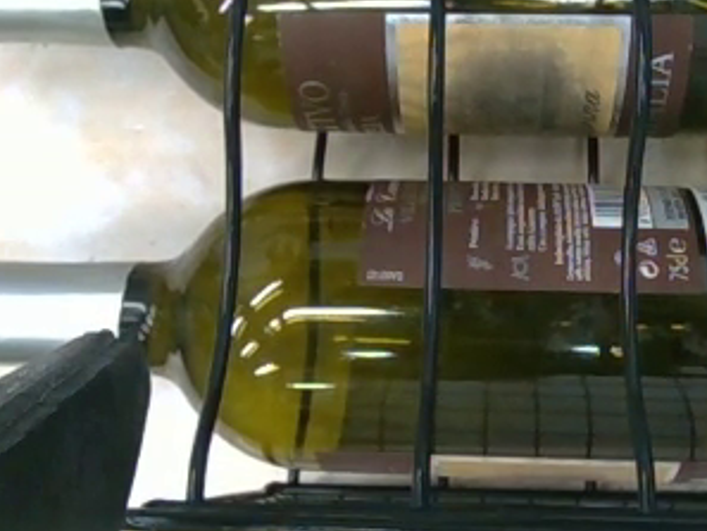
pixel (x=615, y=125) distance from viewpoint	10in
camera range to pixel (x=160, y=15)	11in
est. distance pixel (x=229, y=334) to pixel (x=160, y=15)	3in
